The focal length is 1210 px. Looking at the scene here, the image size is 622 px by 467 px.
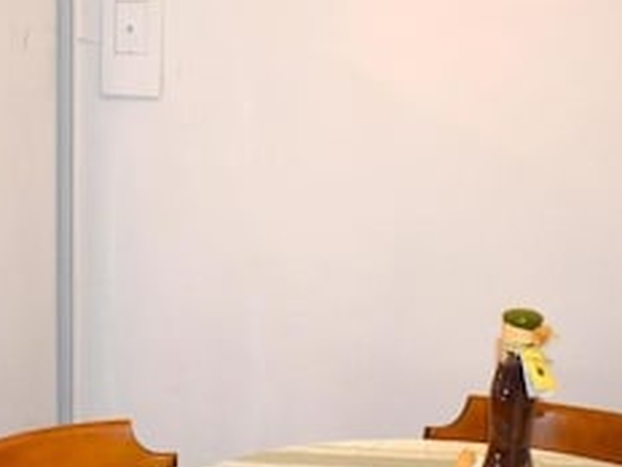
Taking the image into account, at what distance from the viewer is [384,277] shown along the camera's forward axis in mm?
2737

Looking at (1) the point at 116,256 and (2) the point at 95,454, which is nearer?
(2) the point at 95,454

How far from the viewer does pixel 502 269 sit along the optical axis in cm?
267

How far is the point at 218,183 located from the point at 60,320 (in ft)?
1.71

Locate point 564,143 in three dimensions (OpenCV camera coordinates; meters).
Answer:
(0.52, -0.18, 2.60)

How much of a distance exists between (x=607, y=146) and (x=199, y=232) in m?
0.91

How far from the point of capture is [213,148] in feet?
9.16

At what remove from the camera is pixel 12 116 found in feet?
8.49

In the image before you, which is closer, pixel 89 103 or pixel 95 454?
pixel 95 454

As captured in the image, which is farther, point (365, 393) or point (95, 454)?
point (365, 393)

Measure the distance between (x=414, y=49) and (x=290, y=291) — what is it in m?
0.60

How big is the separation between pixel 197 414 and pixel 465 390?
645 mm

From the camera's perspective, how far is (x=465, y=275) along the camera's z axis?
2.69 meters

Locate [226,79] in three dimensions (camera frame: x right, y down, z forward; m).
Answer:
(-0.19, -0.34, 2.76)

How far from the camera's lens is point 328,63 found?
106 inches

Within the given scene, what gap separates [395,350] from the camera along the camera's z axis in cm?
275

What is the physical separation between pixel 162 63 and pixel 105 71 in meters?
0.14

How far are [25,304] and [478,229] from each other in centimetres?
102

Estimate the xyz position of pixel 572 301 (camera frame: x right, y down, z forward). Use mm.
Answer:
(552, 150, 2642)

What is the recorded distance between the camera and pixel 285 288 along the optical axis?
2798 millimetres

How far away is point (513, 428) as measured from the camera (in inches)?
58.7
